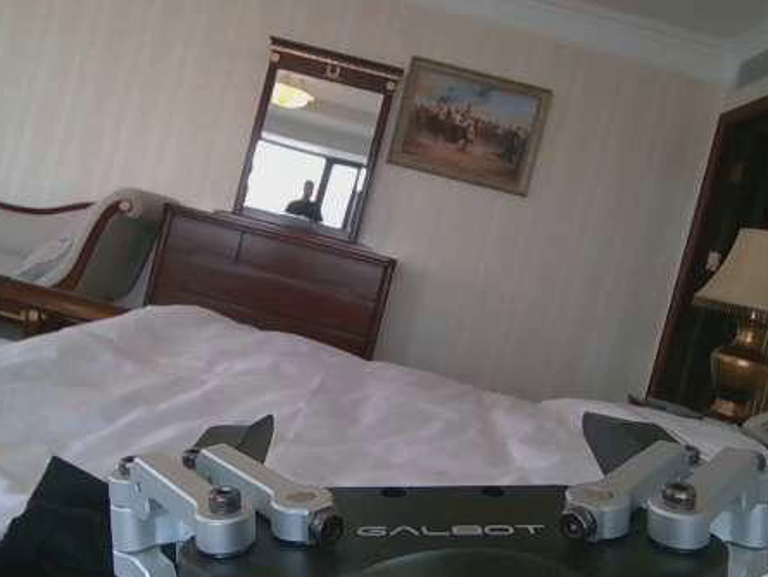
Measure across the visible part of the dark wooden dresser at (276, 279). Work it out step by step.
Real size ≈ 109.0 cm
Edges: (157, 250), (383, 306)
Size in the image = √((383 − 157)² + (306 − 250)²) = 233 px
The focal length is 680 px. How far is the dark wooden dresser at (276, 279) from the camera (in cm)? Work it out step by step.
Depth = focal length × real size / size in the image = 680 × 109.0 / 233 = 318.1 cm
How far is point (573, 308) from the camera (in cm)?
366.2
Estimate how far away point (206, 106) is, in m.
3.590
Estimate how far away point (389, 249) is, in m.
3.638
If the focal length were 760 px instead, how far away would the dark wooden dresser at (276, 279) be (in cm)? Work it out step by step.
Depth = focal length × real size / size in the image = 760 × 109.0 / 233 = 355.5 cm
